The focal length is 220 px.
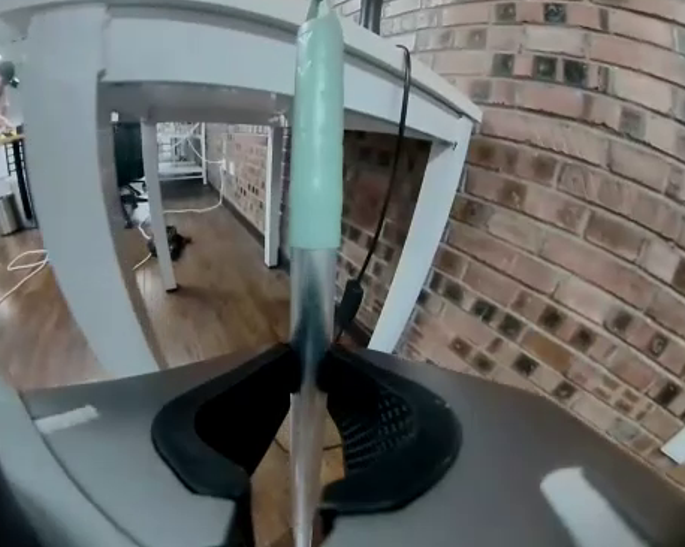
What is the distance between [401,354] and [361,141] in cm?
64.9

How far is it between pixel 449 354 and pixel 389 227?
1.206 ft

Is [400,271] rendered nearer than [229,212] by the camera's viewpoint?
Yes

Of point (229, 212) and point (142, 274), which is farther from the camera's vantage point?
point (229, 212)

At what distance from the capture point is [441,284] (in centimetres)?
54.3

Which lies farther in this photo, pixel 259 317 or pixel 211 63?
pixel 259 317

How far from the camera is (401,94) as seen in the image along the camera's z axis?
0.680 ft

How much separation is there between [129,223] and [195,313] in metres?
1.156

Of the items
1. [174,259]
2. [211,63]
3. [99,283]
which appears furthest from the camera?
[174,259]

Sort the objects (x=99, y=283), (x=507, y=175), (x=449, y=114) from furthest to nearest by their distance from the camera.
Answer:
(x=507, y=175), (x=449, y=114), (x=99, y=283)

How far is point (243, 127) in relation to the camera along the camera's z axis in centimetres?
117.7

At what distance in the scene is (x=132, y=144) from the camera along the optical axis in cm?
101.0

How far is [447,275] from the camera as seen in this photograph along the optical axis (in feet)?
1.726

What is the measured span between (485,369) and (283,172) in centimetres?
99.7

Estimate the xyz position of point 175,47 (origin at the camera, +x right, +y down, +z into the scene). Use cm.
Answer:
(-9.6, -13.3, 7.0)

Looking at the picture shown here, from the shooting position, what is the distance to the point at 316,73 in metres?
0.070

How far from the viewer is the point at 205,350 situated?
0.662 metres

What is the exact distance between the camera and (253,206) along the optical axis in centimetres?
128.9

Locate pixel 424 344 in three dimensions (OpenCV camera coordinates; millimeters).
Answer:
(225, 198, 622)

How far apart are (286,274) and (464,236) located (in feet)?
2.797

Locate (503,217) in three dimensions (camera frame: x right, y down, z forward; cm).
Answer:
(32.0, -9.8, 40.1)

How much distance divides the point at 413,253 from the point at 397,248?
14.5 cm

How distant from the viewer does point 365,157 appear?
1.952 feet
